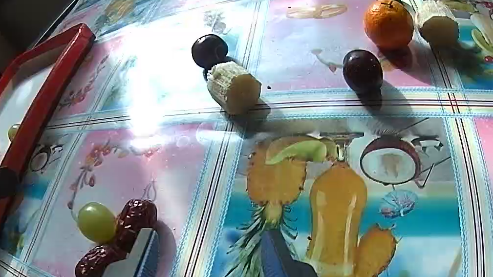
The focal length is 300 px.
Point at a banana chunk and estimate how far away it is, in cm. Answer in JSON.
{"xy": [234, 88], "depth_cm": 17.8}
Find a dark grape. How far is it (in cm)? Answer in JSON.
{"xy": [210, 51], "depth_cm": 21.7}
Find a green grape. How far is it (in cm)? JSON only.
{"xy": [96, 223], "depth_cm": 16.8}
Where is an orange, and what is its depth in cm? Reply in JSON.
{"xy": [386, 19], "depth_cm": 15.4}
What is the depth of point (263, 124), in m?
0.183
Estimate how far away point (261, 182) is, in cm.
16.2
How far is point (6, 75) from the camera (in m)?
0.422
